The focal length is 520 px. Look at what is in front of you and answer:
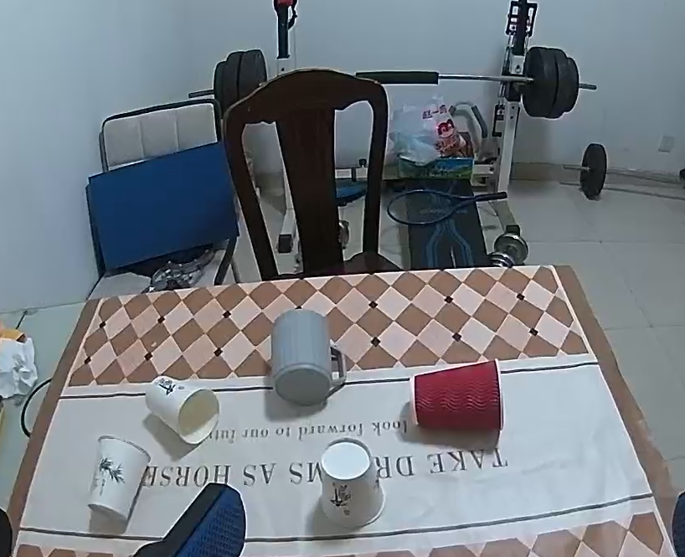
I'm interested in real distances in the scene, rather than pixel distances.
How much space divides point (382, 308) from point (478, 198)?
144.6cm

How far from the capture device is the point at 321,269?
1.410 metres

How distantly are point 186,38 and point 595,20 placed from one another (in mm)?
1906

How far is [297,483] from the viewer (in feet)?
1.838

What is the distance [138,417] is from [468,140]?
6.213 feet

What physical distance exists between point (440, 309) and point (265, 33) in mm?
1883

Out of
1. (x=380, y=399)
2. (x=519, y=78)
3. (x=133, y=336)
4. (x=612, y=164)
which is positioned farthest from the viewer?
(x=612, y=164)

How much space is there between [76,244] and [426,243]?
1.223m

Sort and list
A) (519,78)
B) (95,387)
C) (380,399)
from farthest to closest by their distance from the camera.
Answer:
1. (519,78)
2. (95,387)
3. (380,399)

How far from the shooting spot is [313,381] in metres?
0.625

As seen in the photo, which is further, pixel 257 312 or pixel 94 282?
pixel 94 282

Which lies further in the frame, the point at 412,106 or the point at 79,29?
the point at 412,106

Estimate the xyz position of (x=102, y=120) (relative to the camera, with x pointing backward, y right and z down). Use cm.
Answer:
(-145.8, -77.8, -50.6)

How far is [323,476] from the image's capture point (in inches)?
19.19

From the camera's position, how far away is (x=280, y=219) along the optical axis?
2.436m

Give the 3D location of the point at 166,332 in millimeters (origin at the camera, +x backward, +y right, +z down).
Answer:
(-787, -284, 79)

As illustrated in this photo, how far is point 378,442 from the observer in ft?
1.952

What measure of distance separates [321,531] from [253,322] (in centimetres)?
36.1

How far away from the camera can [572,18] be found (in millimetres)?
2046

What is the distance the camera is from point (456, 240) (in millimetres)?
1911

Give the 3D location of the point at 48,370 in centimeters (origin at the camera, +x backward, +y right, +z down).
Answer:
(-74.8, -49.7, 13.1)

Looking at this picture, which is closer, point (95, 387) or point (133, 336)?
point (95, 387)

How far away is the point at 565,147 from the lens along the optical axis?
8.132 ft
